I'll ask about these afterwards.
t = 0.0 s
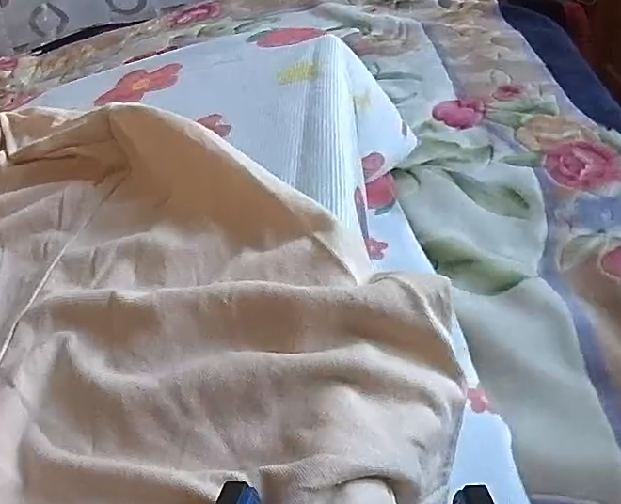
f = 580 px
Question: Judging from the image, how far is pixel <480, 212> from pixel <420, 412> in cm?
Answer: 47.3 cm

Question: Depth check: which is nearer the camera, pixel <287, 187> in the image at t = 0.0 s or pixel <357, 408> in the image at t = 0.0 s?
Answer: pixel <357, 408> in the image at t = 0.0 s

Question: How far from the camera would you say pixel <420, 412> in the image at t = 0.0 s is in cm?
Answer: 13.5 cm

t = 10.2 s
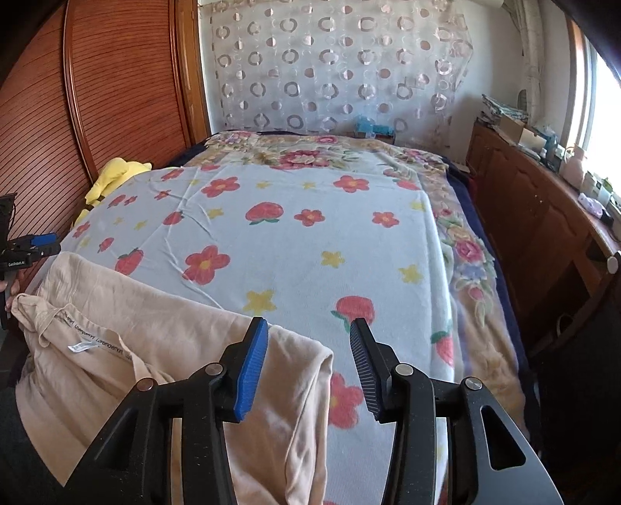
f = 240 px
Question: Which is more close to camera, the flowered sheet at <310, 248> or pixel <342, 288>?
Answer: pixel <342, 288>

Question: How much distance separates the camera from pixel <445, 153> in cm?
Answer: 163.1 cm

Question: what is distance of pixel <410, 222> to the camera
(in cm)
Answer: 22.2 cm

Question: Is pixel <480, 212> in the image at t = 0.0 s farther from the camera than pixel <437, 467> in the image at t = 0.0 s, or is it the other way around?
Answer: pixel <480, 212> in the image at t = 0.0 s

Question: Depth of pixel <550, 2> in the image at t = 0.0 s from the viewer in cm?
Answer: 102.5 cm

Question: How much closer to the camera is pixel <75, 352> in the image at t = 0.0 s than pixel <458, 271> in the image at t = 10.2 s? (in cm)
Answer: 35.6 cm

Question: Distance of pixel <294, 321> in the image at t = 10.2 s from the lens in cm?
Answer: 15.1 cm

